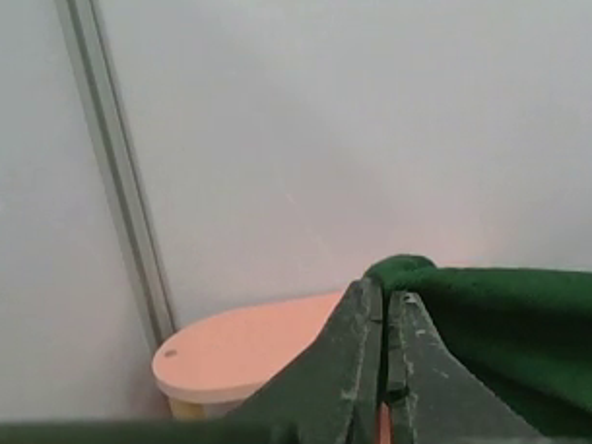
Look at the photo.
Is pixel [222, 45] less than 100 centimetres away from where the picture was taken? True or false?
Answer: True
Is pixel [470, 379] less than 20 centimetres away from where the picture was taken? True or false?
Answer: True
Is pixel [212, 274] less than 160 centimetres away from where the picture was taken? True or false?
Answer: True
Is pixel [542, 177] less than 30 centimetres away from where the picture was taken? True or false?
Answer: False
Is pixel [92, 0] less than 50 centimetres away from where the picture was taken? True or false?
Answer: False
